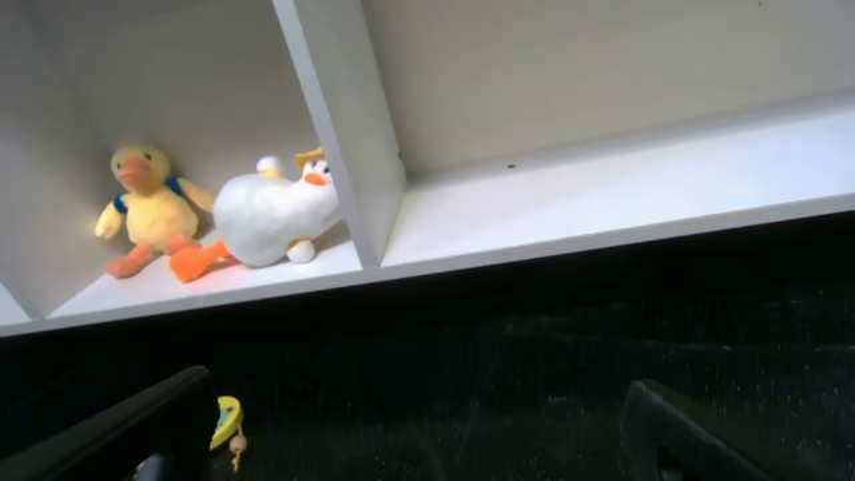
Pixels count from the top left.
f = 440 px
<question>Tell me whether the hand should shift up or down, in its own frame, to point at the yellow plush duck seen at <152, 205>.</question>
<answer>down</answer>
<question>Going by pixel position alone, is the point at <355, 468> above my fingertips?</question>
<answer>no</answer>
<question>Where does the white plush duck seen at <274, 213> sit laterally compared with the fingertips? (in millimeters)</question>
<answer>left 122 mm</answer>
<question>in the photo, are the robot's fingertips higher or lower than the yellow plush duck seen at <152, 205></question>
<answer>lower</answer>
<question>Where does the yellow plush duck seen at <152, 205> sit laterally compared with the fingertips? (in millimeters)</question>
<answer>left 275 mm</answer>
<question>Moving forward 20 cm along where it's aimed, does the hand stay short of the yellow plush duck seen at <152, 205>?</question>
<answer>yes</answer>
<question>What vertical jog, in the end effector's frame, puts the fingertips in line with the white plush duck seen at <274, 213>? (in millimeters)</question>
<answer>down 66 mm</answer>
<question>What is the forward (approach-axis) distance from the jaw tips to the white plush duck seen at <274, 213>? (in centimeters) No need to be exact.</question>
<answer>24 cm</answer>
